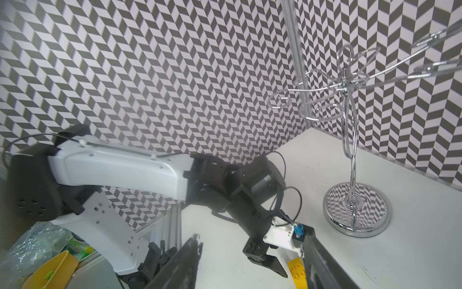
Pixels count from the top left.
Q: If the robot turns its camera a little to the left, does the chrome hook stand at (355, 210) move toward the middle of the view?
A. yes
B. no
A: B.
Q: Suppose the image is cut in two down the middle and only the left piece is saved. Is the part of the chrome hook stand at (355, 210) in the saved piece?
A. yes
B. no
A: B.
